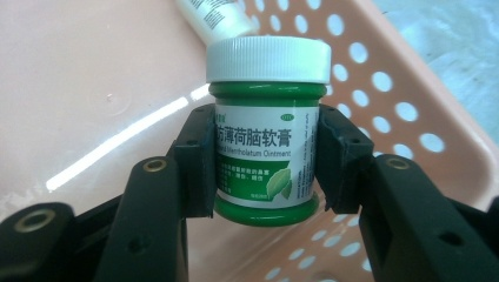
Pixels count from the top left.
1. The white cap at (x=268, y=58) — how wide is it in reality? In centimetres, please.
I'd put it at 1.4cm.
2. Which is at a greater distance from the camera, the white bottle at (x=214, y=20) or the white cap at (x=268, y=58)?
The farther one is the white bottle.
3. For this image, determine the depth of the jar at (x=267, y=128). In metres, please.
Around 0.087m.
